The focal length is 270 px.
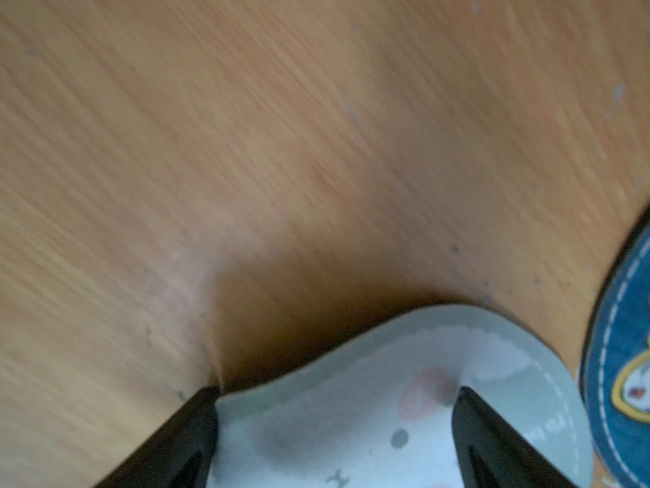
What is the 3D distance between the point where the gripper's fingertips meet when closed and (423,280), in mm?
52

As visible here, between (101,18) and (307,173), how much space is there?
0.067 metres

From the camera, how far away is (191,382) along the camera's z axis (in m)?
0.098

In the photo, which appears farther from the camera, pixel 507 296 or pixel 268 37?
pixel 507 296

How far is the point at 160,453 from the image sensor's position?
0.065 meters

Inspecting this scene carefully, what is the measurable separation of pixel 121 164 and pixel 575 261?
15.5 centimetres

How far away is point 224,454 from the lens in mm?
82

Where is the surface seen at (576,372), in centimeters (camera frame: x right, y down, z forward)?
(10.0, 4.8, 10.9)

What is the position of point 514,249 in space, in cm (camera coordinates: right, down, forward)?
(6.7, 0.2, 9.6)

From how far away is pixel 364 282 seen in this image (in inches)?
3.71

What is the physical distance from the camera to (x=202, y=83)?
0.078 m

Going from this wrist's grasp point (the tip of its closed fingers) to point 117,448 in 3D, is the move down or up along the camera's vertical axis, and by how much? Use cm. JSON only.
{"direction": "down", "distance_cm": 2.1}

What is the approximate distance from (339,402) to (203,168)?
80 mm

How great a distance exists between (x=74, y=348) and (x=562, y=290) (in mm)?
174

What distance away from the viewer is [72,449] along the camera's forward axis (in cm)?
10.0

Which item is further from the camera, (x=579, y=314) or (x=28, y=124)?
(x=579, y=314)

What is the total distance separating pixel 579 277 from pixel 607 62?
6.7 centimetres

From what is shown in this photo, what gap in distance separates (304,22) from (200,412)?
110mm

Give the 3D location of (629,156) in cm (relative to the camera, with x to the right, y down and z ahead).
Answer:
(10.3, -2.8, 9.2)

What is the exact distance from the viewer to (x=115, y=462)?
10.2cm

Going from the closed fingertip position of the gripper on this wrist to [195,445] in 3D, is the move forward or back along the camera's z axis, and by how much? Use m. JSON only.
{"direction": "back", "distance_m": 0.017}

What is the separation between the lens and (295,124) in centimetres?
8.2

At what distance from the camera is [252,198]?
86mm

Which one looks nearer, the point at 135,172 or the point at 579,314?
the point at 135,172

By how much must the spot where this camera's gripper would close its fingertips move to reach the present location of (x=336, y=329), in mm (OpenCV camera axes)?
(4, -22, 2)
